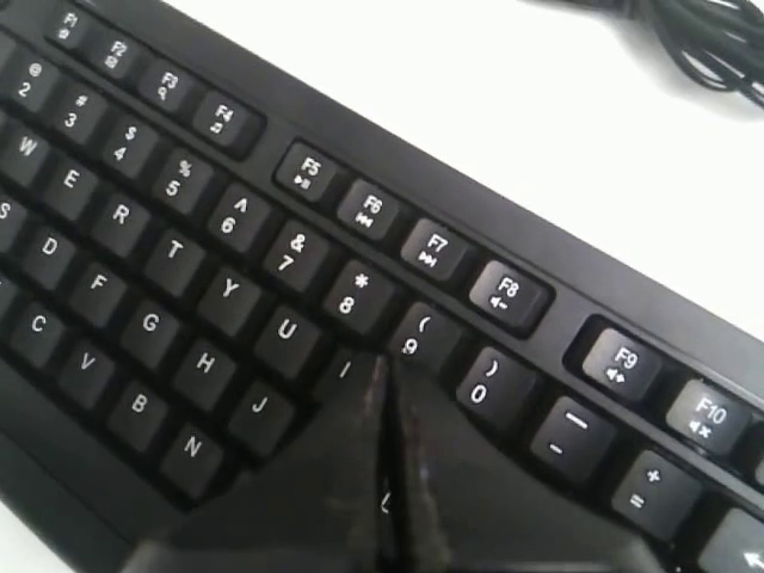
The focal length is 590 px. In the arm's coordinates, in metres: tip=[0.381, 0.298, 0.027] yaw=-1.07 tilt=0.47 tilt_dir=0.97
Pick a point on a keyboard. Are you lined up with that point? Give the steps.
Keyboard: at (394, 178)
Where the gripper would land: (404, 410)
Gap right in the image ≈ -0.005 m
Gap up in the image ≈ 0.056 m
Image right, in the arm's axes = (cos(yaw), sin(yaw)) = (cos(-1.07), sin(-1.07)) = (0.480, -0.877)
Image up, in the arm's axes = (-sin(yaw), cos(yaw)) = (0.877, 0.480)
Move = gap right × image right + gap up × image up = -0.005 × (0.480, -0.877) + 0.056 × (0.877, 0.480) = (0.047, 0.031) m
Target = tip + move = (0.381, 0.298) + (0.047, 0.031) = (0.428, 0.329) m
Length of the move = √(0.047² + 0.031²) = 0.056 m
Lined up (within 0.02 m)? 0.056 ≥ 0.02, so no
